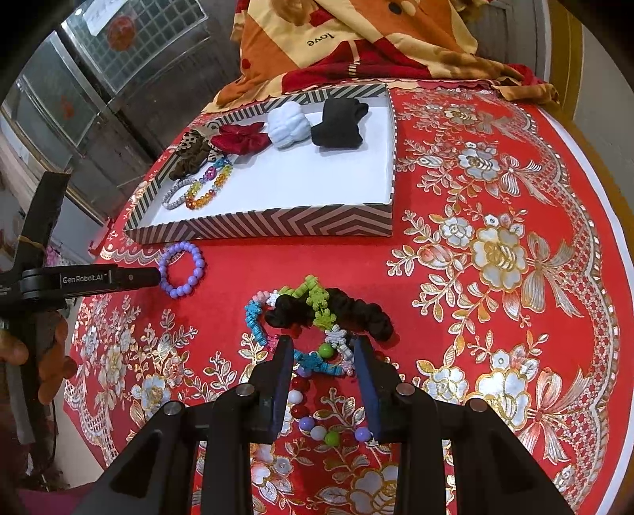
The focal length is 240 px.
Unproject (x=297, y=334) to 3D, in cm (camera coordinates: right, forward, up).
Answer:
(-1.5, 16.2, -3.5)

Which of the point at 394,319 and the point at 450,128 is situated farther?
the point at 450,128

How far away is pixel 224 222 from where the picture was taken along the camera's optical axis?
0.621 ft

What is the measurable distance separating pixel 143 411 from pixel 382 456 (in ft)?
0.712

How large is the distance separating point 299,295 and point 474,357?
12.1 cm

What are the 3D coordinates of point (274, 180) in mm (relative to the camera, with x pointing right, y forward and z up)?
(-47, 239, 106)

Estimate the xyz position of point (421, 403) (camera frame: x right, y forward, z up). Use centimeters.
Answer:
(3.3, 6.9, -4.0)

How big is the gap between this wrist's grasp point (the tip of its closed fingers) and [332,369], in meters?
0.018

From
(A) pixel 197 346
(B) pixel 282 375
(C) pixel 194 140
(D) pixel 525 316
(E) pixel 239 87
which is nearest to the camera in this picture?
(B) pixel 282 375

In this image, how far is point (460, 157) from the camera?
19.2 cm

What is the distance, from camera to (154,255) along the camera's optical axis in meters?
0.253

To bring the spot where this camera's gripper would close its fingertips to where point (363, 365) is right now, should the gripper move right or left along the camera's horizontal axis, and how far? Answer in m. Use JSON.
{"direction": "right", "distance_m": 0.018}

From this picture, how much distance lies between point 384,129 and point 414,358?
24.2 cm

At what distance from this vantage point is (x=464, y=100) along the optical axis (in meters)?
0.239

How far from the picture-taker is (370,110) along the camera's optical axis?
26.0 centimetres

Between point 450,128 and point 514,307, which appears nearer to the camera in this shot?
point 514,307

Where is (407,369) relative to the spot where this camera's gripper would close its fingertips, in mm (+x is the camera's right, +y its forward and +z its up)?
(51, 4, -16)

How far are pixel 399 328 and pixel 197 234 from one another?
202 mm

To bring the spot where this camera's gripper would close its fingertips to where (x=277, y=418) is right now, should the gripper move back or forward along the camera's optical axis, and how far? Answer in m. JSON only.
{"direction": "back", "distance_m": 0.055}

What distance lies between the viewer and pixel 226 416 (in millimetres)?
63

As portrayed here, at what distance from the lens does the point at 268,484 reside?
12.0cm

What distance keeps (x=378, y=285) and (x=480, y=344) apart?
80 millimetres

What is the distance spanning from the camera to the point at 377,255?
0.172m

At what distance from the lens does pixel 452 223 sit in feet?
0.544

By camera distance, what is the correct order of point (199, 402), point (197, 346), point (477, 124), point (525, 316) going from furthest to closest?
point (477, 124) → point (197, 346) → point (199, 402) → point (525, 316)

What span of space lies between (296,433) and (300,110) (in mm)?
309

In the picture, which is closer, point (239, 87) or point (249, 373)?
point (249, 373)
